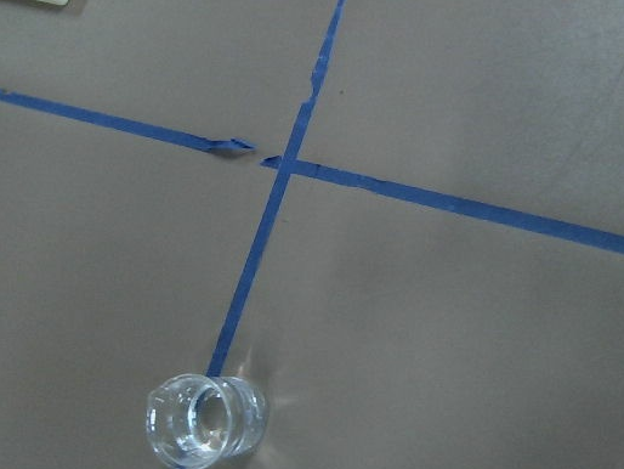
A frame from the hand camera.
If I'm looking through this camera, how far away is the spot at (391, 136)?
It's 14.3in away.
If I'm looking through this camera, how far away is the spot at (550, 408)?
It's 11.8in away.
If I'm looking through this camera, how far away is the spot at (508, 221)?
It's 13.0in away.
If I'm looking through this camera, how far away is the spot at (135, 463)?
It's 14.3in away.
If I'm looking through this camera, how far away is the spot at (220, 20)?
It's 16.7in away.
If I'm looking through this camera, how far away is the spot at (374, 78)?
It's 14.8in away.
